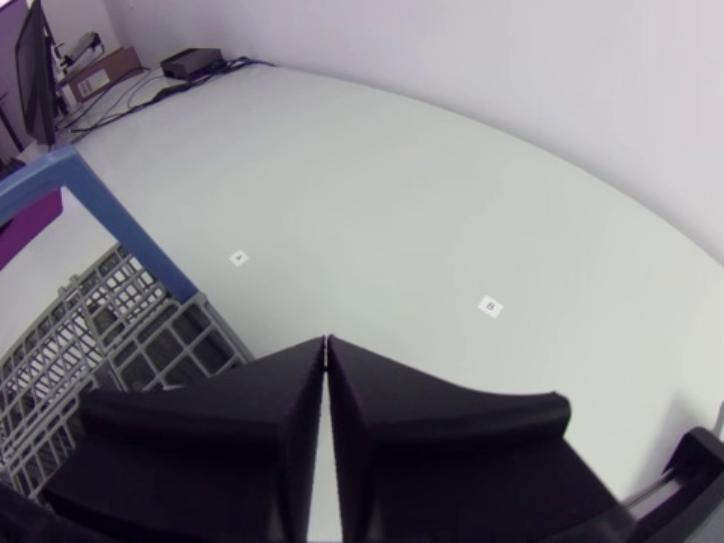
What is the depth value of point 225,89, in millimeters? Roughly 635 mm
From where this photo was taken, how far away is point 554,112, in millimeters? Roughly 363 mm
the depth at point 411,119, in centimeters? Roughly 45.8 cm
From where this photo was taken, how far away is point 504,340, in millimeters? Roughly 247 mm
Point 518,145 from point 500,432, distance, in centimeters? Roughly 45.2 cm
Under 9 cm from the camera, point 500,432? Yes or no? Yes
